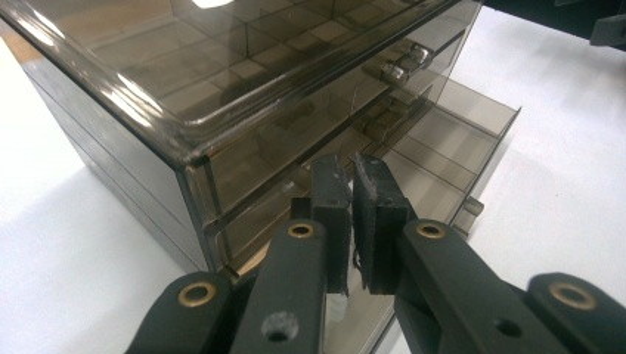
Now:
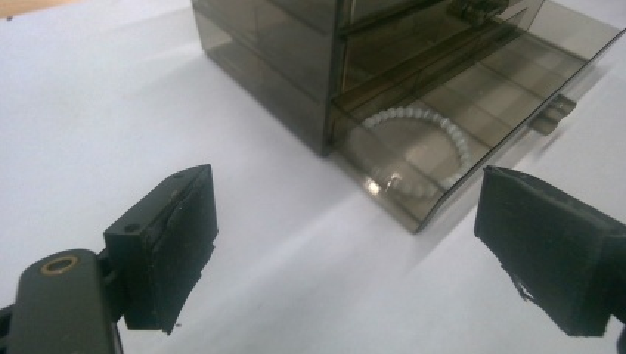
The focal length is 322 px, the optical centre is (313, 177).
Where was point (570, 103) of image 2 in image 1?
[477, 206]
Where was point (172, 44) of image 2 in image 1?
[45, 155]
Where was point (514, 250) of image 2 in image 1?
on the gripper
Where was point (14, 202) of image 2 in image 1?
out of view
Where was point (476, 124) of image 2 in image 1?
hidden
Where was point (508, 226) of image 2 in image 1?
on the gripper
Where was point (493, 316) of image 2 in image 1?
out of view
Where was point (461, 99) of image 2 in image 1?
hidden
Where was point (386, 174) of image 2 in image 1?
hidden
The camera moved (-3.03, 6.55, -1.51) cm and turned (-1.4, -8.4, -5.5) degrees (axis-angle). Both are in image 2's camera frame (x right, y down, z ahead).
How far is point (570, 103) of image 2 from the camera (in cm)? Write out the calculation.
Match in image 1: (477, 206)
Lens distortion: small
With the camera's turn undone = (477, 206) rotated by (1.4, 8.4, 5.5) degrees = (537, 220)
Shift in y = 220 - 103 = 117 px
Pixels from centre = 220 - 177 = 43 px
Depth = (focal length * move down - pixels from centre * move ahead) / shift = (322 * 6.55 - 43 * (-1.51)) / 117 = (2109.1 - (-64.93)) / 117 = 2174.03 / 117 = 18.6 cm
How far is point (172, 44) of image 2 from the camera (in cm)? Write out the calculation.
Match in image 1: (45, 155)
Lens distortion: small
With the camera's turn undone = (45, 155) rotated by (1.4, 8.4, 5.5) degrees = (119, 129)
Shift in y = 129 - 44 = 85 px
Pixels from centre = 129 - 177 = -48 px
Depth = (focal length * move down - pixels from centre * move ahead) / shift = (322 * 6.55 - (-48) * (-1.51)) / 85 = (2109.1 - 72.48) / 85 = 2036.62 / 85 = 24.0 cm
